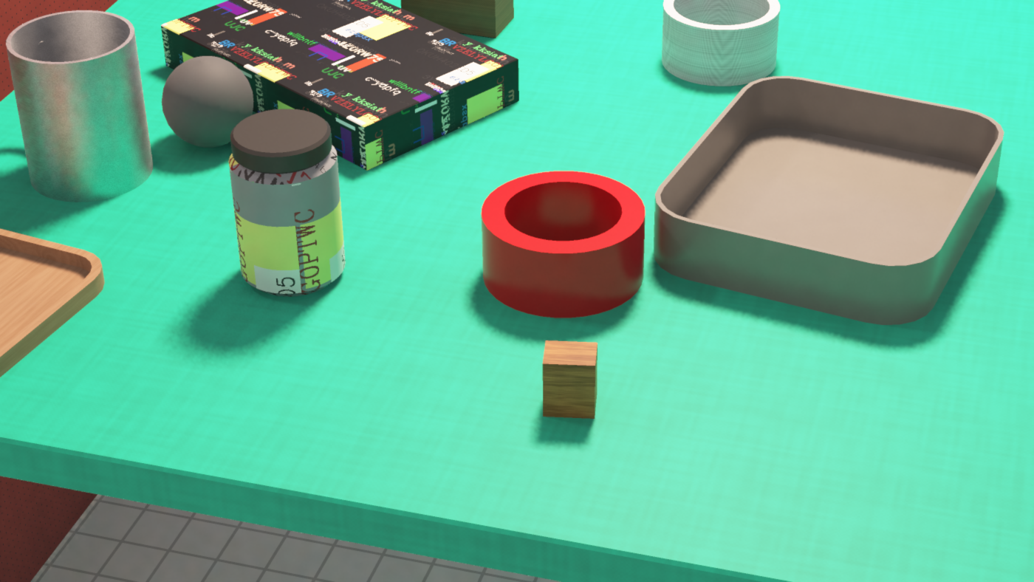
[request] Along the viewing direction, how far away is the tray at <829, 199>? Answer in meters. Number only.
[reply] 1.29
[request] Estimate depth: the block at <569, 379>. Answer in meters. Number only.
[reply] 1.07
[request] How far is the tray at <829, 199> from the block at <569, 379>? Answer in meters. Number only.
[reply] 0.31
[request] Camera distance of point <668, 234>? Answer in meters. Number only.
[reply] 1.21
